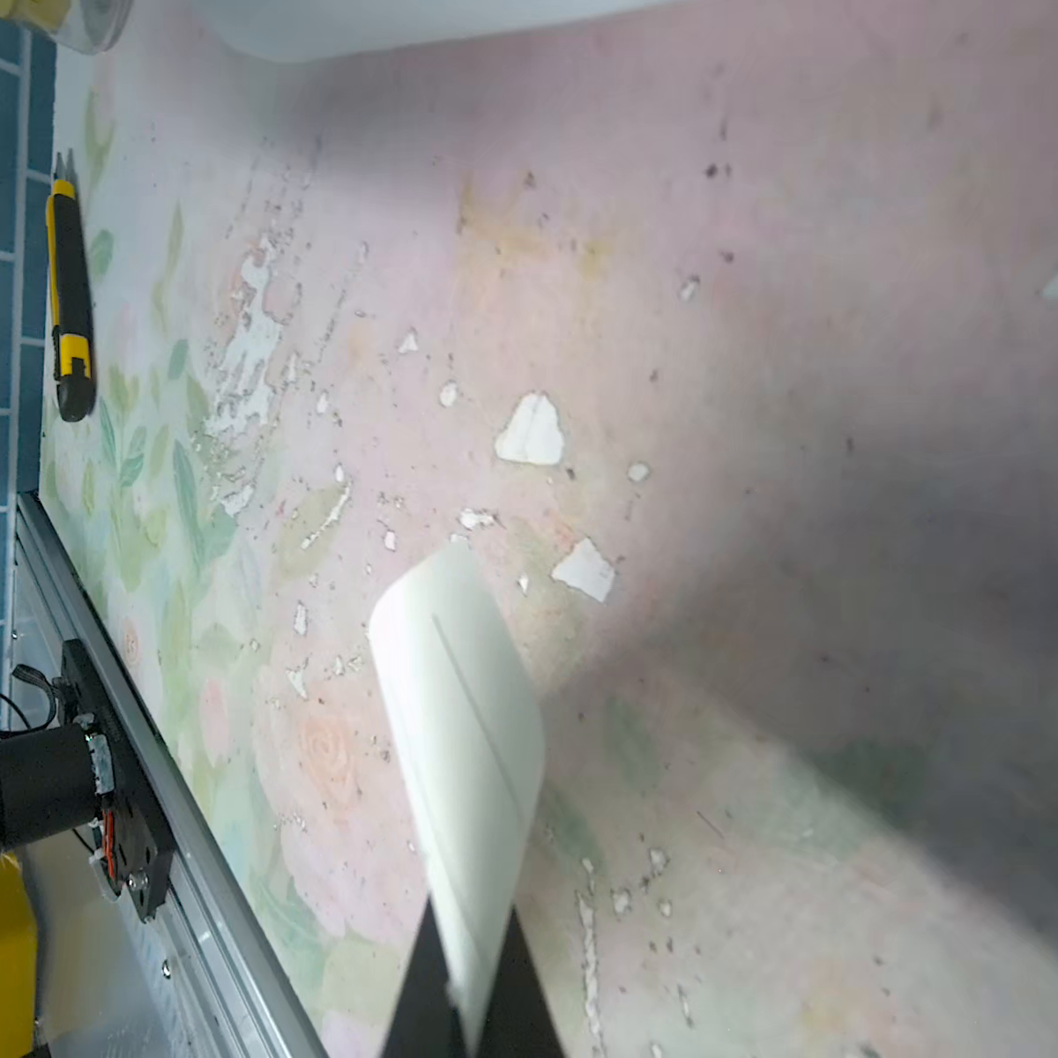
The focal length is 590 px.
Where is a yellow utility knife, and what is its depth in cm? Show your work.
Position in the image: (69, 301)
Endpoints: (61, 153), (76, 422)
Apparent size = √((76 - 61)² + (422 - 153)²) = 269 px
Real size ≈ 16.9 cm
Depth = focal length × real size / apparent size = 590 × 16.9 / 269 = 37.1 cm
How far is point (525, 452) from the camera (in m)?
0.153
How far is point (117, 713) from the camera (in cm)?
39.0
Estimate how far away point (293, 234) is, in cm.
21.9
